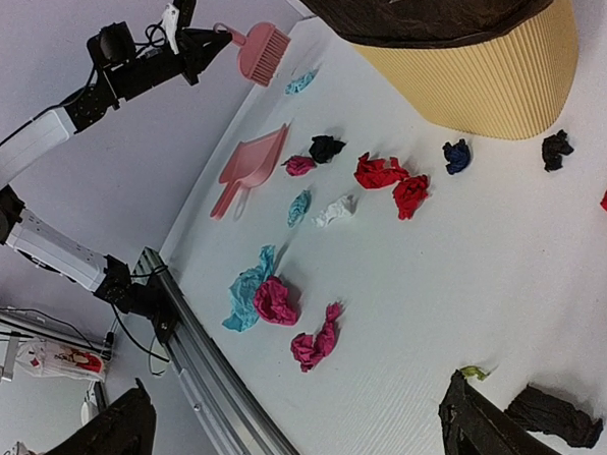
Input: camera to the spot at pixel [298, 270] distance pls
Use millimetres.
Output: The range from the camera to the spot at pixel [298, 270] is 461mm.
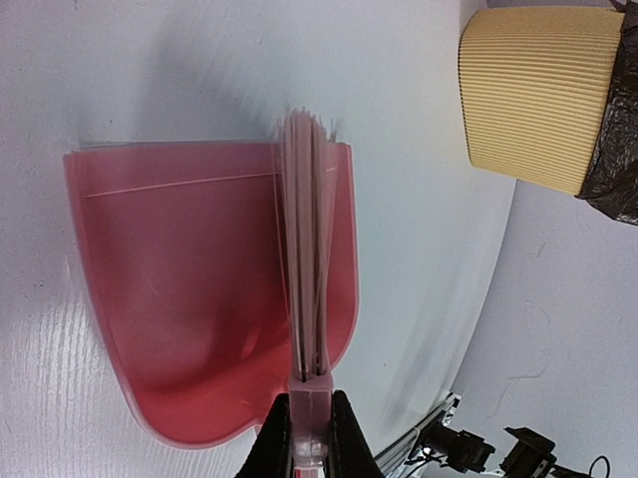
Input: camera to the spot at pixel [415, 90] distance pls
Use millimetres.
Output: The range from the camera to the spot at pixel [415, 90] is 253mm.
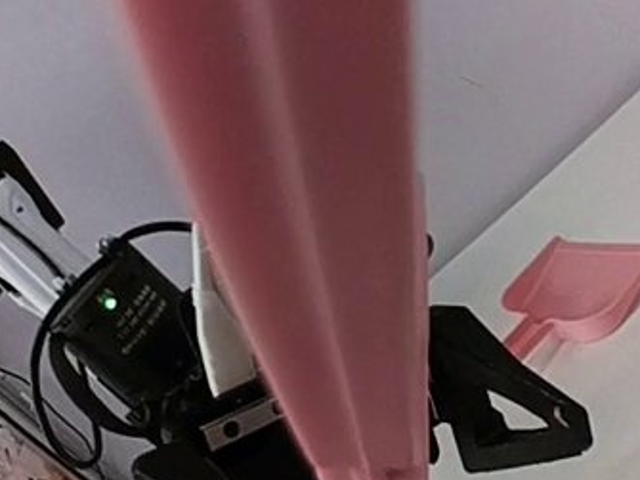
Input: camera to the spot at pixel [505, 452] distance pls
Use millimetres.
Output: The range from the camera to the spot at pixel [505, 452] is 221mm.
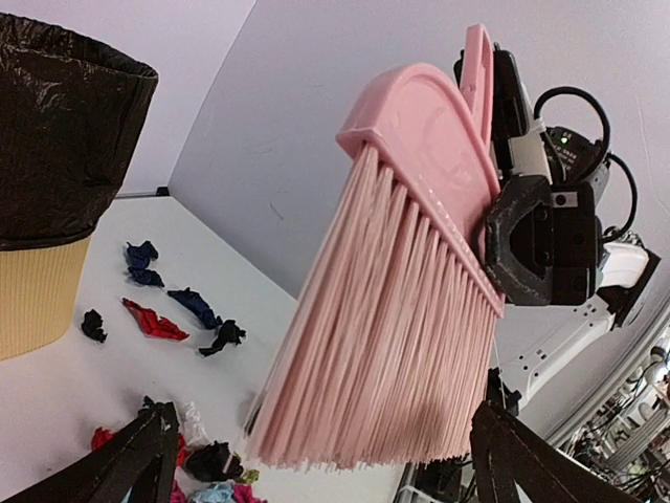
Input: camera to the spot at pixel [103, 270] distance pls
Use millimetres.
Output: The range from the camera to the spot at pixel [103, 270] is 457mm.
